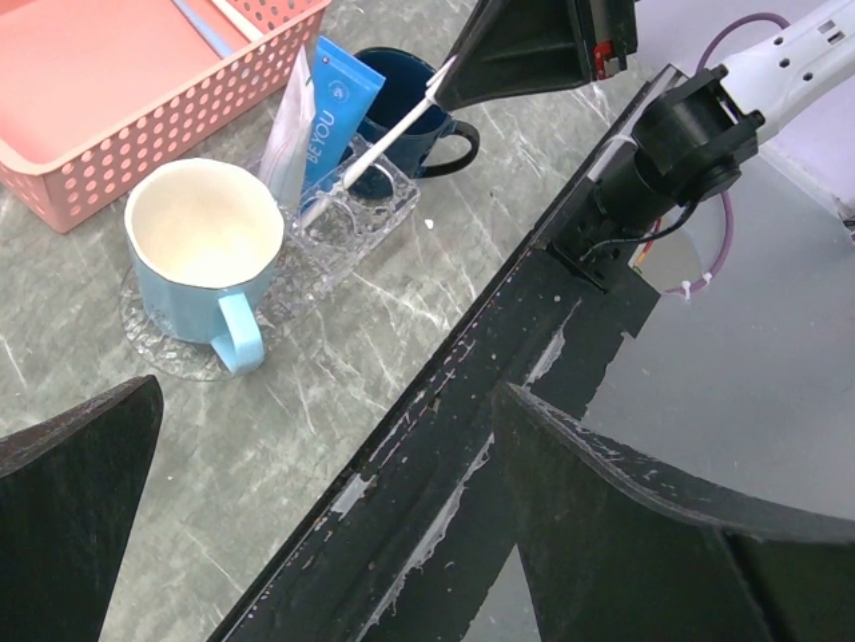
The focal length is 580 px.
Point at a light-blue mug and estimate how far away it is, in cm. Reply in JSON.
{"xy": [202, 210], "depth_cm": 34.4}
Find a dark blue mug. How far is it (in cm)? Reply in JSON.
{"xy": [406, 72], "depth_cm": 46.1}
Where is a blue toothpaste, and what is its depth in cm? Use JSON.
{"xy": [348, 83], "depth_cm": 34.3}
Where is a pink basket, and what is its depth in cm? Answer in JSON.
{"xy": [76, 90], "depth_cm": 45.9}
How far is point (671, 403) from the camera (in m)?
0.492
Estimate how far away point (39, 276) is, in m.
0.391
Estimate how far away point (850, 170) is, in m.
0.677
